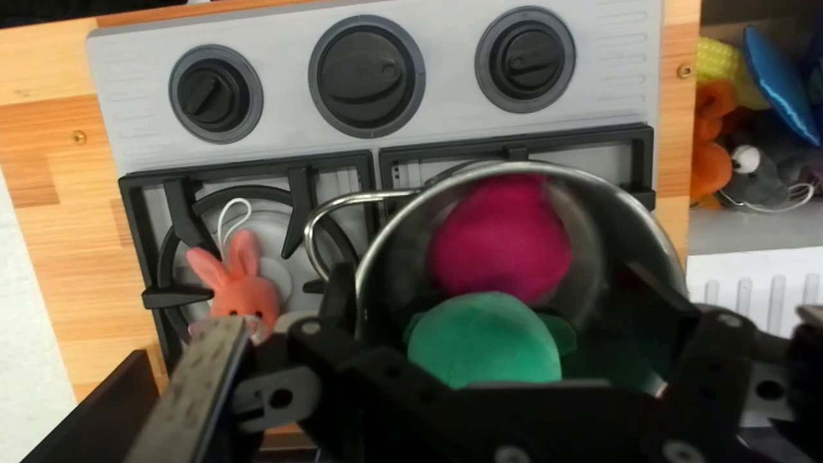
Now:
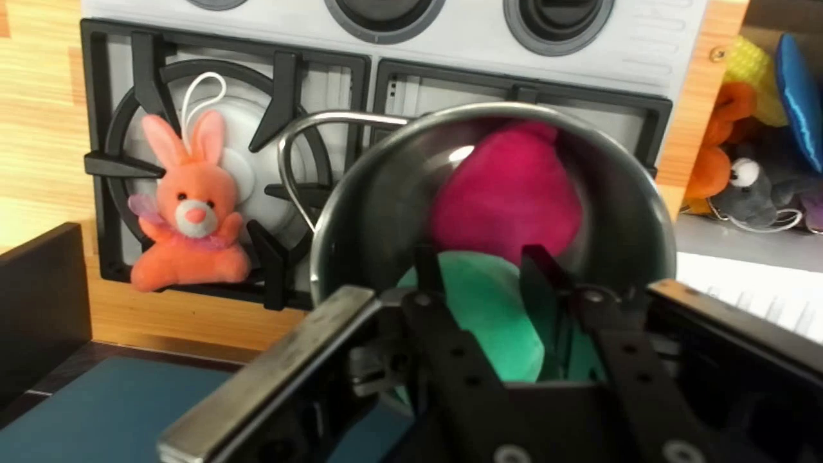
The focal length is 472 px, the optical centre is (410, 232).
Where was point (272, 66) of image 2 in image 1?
[287, 180]
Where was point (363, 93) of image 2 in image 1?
[371, 182]
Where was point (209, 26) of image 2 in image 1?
[225, 157]
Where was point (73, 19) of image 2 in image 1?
[110, 176]
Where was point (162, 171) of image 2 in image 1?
[210, 292]
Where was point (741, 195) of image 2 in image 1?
[748, 181]
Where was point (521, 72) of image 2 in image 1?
[507, 132]
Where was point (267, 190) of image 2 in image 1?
[305, 288]
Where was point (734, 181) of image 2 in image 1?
[738, 169]
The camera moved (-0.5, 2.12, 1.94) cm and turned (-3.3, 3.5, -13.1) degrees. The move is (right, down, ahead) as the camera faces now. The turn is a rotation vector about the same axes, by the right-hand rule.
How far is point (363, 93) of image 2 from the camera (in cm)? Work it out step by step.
In image 1: (371, 182)
Lens distortion: small
Corrected for the turn = (371, 182) rotated by (3.3, -3.5, 13.1) degrees = (357, 143)
Shift in y = 143 − 93 = 50 px
Pixels from centre = 143 − 232 = -89 px
Depth = (focal length × move down − pixels from centre × move ahead) / shift = (472 × 2.12 − (-89) × 1.94) / 50 = (1000.64 − (-172.66)) / 50 = 1173.3 / 50 = 23.5 cm
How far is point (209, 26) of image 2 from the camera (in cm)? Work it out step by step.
In image 1: (225, 157)
Lens distortion: small
Corrected for the turn = (225, 157) rotated by (3.3, -3.5, 13.1) degrees = (214, 82)
Shift in y = 82 − 26 = 56 px
Pixels from centre = 82 − 232 = -150 px
Depth = (focal length × move down − pixels from centre × move ahead) / shift = (472 × 2.12 − (-150) × 1.94) / 56 = (1000.64 − (-291)) / 56 = 1291.64 / 56 = 23.1 cm
